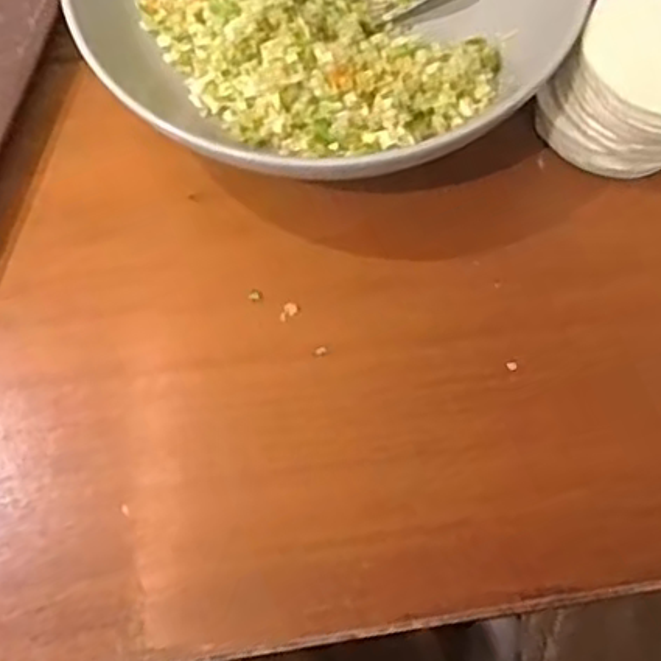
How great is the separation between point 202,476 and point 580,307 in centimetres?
15.0

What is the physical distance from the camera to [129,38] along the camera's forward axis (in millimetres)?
337

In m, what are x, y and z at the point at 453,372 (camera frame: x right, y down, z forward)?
(0.044, 0.015, 0.318)

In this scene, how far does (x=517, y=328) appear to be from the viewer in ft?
1.062

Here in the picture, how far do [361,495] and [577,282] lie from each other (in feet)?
0.371

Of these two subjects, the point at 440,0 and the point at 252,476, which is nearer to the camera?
the point at 252,476

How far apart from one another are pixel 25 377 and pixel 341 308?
0.117 metres

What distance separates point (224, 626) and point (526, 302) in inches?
6.05

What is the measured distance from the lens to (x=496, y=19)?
13.84 inches

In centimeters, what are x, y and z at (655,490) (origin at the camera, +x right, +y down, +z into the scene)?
(11.2, 5.5, 30.5)

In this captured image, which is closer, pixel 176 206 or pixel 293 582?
pixel 293 582

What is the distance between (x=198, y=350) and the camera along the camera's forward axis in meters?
0.329

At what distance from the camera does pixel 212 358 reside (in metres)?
0.327

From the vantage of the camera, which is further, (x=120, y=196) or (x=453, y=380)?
(x=120, y=196)

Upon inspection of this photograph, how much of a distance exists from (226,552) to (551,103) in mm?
204

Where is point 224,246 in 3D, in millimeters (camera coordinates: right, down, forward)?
(-41, -33, 342)

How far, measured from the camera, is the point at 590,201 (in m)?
0.340

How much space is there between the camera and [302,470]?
311 millimetres

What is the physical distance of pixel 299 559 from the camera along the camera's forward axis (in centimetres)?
30.3

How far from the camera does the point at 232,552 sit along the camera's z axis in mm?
304

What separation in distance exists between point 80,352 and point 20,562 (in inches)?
2.93
